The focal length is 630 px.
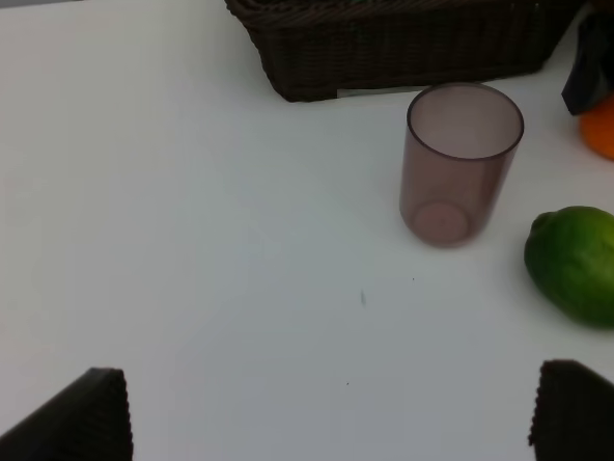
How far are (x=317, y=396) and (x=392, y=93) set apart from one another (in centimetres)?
26.3

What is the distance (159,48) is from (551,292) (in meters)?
0.38

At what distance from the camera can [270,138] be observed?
19.36 inches

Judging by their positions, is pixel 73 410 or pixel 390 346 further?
pixel 390 346

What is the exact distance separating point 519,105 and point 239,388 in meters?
0.32

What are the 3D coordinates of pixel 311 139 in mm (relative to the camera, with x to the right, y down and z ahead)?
(4, -71, 490)

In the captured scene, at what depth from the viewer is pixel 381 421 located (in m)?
0.36

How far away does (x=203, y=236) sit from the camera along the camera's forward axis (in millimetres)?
440

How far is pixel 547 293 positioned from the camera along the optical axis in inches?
14.97

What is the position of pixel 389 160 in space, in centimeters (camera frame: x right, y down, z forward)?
(6.3, -5.3, 47.7)

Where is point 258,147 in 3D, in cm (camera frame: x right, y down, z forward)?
(-3.7, -6.4, 48.6)

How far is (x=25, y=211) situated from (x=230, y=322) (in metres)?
0.18

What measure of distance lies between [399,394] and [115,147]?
0.28 m

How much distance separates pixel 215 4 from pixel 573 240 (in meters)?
0.39

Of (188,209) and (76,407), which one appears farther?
(188,209)

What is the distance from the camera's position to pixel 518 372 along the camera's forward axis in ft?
1.24

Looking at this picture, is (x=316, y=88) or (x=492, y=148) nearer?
(x=492, y=148)

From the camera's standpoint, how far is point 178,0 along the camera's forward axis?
1.931ft

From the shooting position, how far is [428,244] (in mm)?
431

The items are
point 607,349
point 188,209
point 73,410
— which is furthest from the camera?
point 188,209

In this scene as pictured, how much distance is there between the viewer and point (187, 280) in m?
0.42

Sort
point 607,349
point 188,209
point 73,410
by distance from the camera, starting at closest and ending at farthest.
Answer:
point 73,410, point 607,349, point 188,209

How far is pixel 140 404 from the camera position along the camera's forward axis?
1.223 feet
